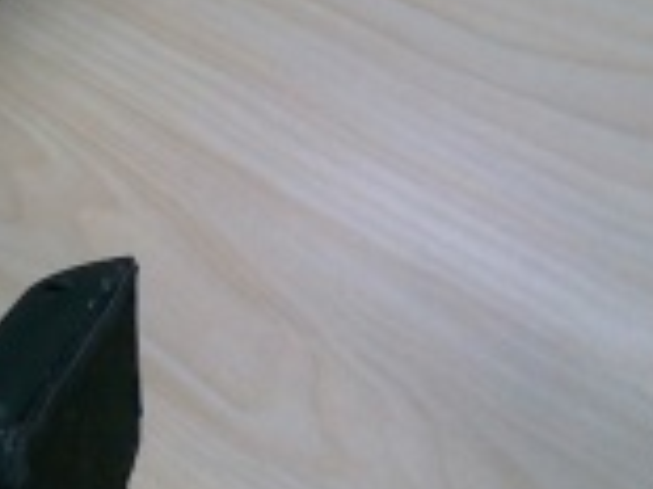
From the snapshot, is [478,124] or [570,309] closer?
[570,309]

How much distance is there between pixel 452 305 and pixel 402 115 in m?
0.066

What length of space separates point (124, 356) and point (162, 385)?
0.177m

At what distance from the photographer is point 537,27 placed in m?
0.284

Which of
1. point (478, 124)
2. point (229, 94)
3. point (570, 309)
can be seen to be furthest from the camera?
point (229, 94)

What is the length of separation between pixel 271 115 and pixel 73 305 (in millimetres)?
215

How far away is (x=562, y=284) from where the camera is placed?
0.797ft

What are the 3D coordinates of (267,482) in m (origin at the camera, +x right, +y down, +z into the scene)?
(-0.016, 0.063, 0.241)

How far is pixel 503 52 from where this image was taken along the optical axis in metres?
0.283

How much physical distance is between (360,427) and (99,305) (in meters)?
0.162

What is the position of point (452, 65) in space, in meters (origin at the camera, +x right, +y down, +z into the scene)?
(0.039, -0.056, 0.286)

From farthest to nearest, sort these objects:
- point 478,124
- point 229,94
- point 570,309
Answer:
point 229,94 → point 478,124 → point 570,309

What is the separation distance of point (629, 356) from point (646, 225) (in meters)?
0.037

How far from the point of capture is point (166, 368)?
0.266m

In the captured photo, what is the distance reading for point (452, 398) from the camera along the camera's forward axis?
23.7 cm

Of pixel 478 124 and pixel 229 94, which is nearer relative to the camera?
pixel 478 124

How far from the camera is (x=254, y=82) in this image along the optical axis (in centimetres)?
30.6

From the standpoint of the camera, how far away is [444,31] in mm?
293

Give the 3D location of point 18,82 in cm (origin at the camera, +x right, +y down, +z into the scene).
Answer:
(-11.5, -6.0, 34.0)

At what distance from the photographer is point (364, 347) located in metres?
0.251

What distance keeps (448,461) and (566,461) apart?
29mm

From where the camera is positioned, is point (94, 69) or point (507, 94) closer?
point (507, 94)

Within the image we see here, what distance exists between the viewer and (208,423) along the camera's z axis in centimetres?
25.4
